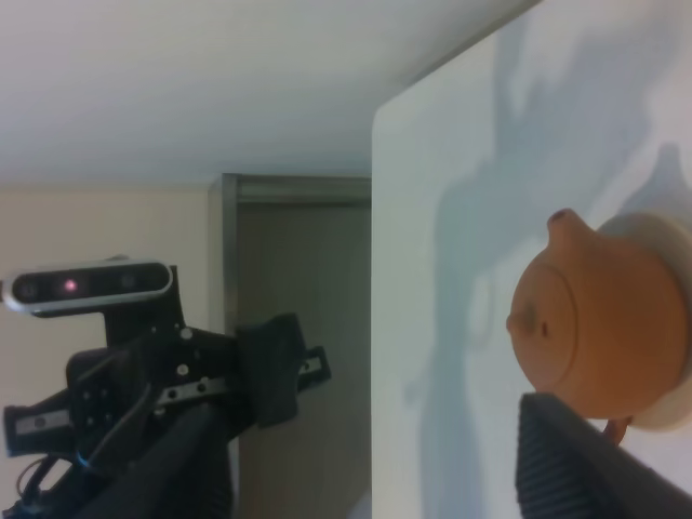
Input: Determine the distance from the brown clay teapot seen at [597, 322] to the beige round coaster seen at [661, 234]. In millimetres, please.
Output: My estimate is 67 mm.
